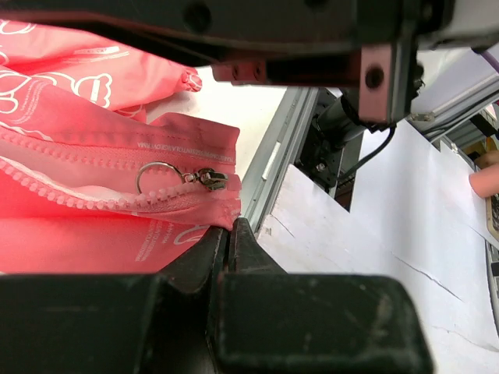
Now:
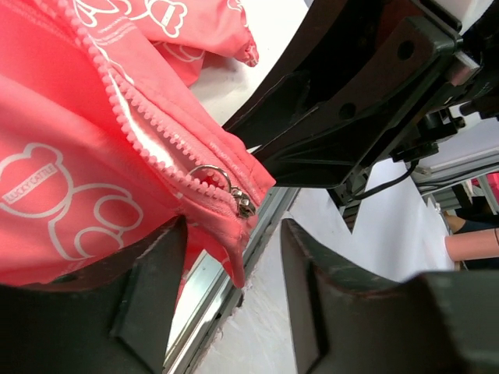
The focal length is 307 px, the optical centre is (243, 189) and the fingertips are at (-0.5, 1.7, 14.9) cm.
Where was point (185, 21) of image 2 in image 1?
[113, 88]
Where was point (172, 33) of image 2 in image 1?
[103, 104]
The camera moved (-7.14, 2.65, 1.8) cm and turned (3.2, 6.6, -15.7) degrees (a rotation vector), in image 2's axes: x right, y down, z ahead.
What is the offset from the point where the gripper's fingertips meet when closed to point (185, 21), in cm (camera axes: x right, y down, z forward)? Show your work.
Same point in image 1: (113, 88)
Lens distortion: small
With the camera's turn undone = (113, 88) rotated by (-3.2, -6.6, 15.7) degrees = (104, 65)
Parallax in x = 104 - 185 = -81 px
Pixels from centre = 104 - 243 = -139 px
Depth = (focal length * move right - pixels from centre * move ahead) / parallax = (307 * (-7.14) - (-139) * 1.8) / (-81) = (-2191.98 - (-250.2)) / (-81) = -1941.78 / (-81) = 24.0 cm
Right of the camera ~ -4.6 cm
Down from the camera ~ -13.3 cm
From the fingertips = (right, down, depth) - fingertips = (-4.6, -13.3, 24.0) - (-0.5, 1.7, 14.9) = (-4.1, -15.0, 9.1) cm
Would closing now pinch that exact spot? no
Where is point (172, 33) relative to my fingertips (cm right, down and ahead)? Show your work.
Same point in image 1: (103, 104)
Lens distortion: small
With the camera's turn undone = (103, 104) rotated by (-3.2, -6.6, 15.7) degrees = (89, 77)
Parallax in x = 89 - 172 = -83 px
Pixels from centre = 89 - 243 = -154 px
Depth = (focal length * move right - pixels from centre * move ahead) / parallax = (307 * (-7.14) - (-154) * 1.8) / (-83) = (-2191.98 - (-277.2)) / (-83) = -1914.78 / (-83) = 23.1 cm
Right of the camera ~ -5.4 cm
Down from the camera ~ -12.0 cm
From the fingertips = (right, down, depth) - fingertips = (-5.4, -12.0, 23.1) - (-0.5, 1.7, 14.9) = (-4.9, -13.7, 8.2) cm
Would closing now pinch that exact spot? no
